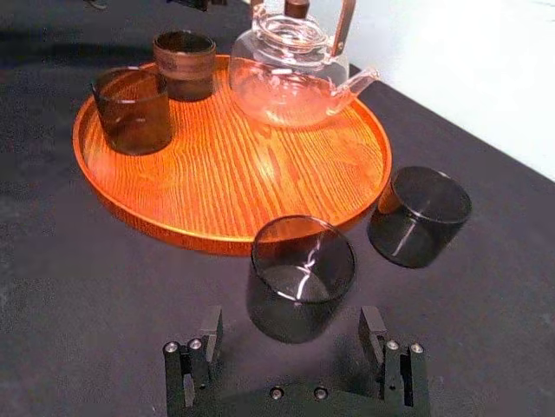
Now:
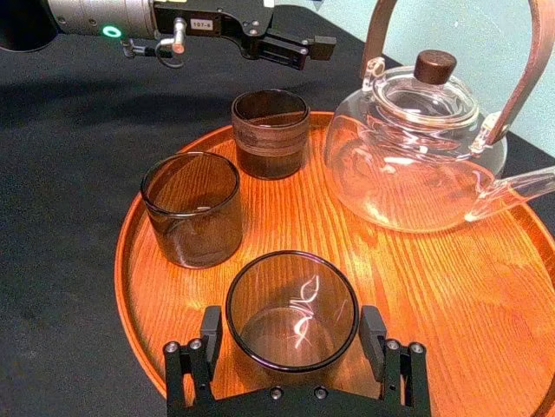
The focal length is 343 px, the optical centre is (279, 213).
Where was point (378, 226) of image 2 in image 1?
[271, 125]
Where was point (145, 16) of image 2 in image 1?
out of view
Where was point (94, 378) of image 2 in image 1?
[74, 218]
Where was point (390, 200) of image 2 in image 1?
[278, 103]
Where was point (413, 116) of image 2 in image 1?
[287, 40]
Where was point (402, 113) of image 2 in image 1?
[280, 38]
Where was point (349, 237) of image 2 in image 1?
[251, 133]
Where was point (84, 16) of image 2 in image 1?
out of view
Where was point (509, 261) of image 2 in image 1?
[357, 142]
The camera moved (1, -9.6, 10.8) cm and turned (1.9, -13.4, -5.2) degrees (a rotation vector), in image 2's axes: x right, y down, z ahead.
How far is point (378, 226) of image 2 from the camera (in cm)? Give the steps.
Same point in image 1: (271, 125)
Lens distortion: small
Without the rotation = (271, 125) rotated by (-1.9, 13.4, 5.2) degrees = (360, 138)
Shift in y = 138 - 226 = -88 px
Pixels from centre = 138 - 213 = -75 px
Depth = (focal length * move down - pixels from centre * move ahead) / shift = (343 * (-9.6) - (-75) * 10.8) / (-88) = (-3292.8 - (-810)) / (-88) = -2482.8 / (-88) = 28.2 cm
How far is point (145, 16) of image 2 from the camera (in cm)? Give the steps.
Same point in image 1: out of view, so can't triangulate
Depth by eye: about 28.0 cm
